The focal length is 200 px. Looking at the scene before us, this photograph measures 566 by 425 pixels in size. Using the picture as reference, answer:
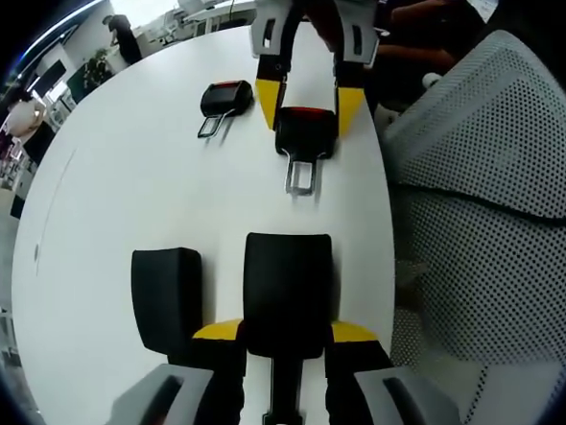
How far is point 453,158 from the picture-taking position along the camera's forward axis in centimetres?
11.0

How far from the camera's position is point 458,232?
0.104 meters

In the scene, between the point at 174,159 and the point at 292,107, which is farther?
the point at 174,159

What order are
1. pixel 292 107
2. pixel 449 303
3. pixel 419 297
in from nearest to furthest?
pixel 449 303 < pixel 419 297 < pixel 292 107

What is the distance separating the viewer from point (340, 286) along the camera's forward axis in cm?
12.8

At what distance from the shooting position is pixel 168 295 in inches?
4.08

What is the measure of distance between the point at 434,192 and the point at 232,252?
16.3 centimetres

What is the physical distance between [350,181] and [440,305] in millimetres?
124

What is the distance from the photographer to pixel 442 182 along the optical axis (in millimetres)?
120

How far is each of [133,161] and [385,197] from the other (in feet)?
0.886

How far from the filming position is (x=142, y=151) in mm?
196

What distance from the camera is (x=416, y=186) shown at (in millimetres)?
146

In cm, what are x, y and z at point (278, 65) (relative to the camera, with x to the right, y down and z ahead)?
(-0.3, -11.6, 13.0)

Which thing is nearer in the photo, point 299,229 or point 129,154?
point 299,229

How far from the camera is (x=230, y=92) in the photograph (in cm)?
18.2

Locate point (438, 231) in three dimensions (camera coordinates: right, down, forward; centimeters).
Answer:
(11.9, 1.3, 12.1)

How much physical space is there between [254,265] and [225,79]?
0.267 metres

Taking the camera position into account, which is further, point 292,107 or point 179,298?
point 292,107

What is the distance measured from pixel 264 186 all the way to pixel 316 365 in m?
0.139

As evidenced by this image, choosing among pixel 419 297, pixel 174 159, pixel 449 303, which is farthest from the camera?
pixel 174 159

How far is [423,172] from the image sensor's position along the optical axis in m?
0.139

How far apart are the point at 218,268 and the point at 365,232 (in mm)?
111

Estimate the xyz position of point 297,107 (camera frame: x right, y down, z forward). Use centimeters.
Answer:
(1.3, -9.0, 15.9)
